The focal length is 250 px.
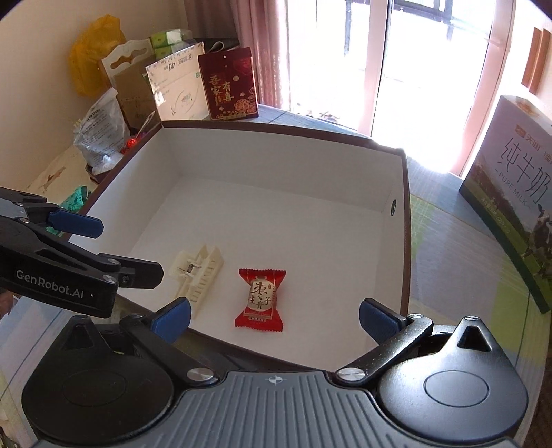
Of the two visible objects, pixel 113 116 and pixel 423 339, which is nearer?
pixel 423 339

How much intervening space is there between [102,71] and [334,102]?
1.43 m

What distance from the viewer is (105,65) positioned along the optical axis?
2.848 feet

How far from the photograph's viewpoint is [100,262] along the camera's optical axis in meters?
0.11

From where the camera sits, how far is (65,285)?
8.1 centimetres

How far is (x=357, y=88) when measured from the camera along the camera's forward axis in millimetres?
1359

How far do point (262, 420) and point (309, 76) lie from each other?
69.41 inches

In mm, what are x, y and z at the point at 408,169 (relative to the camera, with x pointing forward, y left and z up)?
(412, -243, 127)

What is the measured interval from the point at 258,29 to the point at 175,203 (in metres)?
1.29

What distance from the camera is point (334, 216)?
35.3 cm

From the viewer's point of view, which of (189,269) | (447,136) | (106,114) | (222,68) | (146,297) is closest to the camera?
(189,269)

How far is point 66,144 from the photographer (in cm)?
114.1

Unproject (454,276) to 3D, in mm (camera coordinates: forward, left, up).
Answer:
(288, -245, -51)

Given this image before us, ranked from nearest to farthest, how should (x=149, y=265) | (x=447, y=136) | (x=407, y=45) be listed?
1. (x=149, y=265)
2. (x=407, y=45)
3. (x=447, y=136)

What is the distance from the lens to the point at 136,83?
0.84 meters

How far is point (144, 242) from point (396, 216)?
342mm

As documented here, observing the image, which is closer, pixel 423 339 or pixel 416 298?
pixel 423 339

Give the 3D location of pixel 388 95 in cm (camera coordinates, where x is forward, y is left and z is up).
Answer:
(124.5, -66.7, 84.8)

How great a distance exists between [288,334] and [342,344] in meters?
0.06

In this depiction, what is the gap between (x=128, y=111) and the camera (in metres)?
0.97

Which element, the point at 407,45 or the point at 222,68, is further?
the point at 407,45

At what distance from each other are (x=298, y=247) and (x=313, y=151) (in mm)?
123

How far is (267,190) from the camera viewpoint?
387mm
